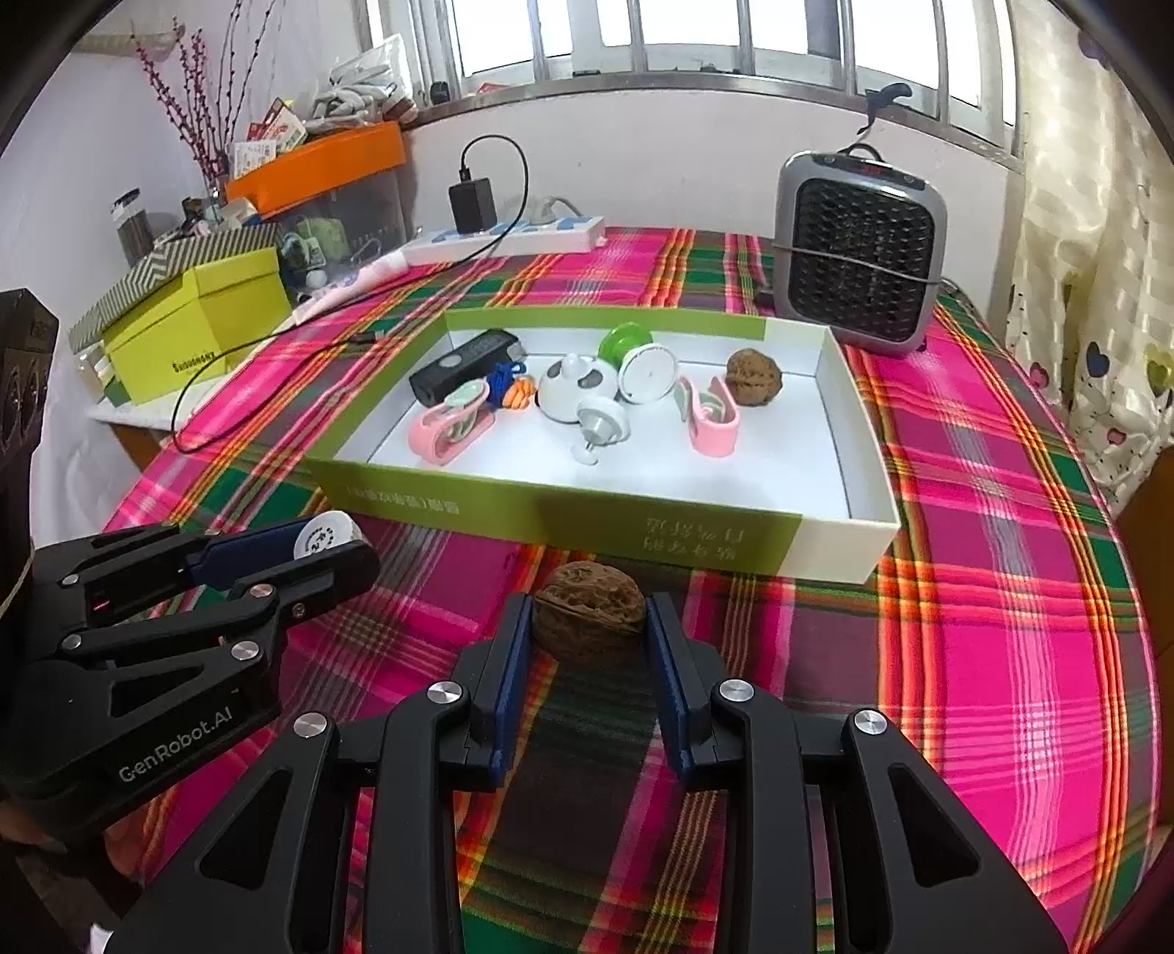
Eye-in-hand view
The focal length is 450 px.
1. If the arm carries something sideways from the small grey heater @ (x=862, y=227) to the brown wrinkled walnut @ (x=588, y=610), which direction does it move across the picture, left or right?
Left
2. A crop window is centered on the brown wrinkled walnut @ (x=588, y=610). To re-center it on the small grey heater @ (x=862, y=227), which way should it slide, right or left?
Right
